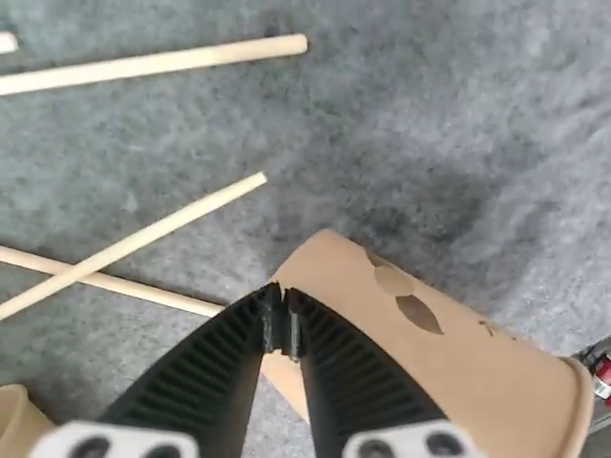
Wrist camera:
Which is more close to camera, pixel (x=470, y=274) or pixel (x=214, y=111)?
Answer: Pixel (x=214, y=111).
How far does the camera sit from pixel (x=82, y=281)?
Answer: Around 0.172 m.
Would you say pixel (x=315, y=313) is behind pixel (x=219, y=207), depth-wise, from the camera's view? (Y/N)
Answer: N.
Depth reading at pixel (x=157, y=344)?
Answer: Around 0.190 m.
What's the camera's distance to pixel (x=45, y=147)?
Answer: Around 0.156 m.
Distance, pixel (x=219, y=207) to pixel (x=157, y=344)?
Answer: Around 0.071 m.
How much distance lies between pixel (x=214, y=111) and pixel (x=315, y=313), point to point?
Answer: Around 0.082 m.
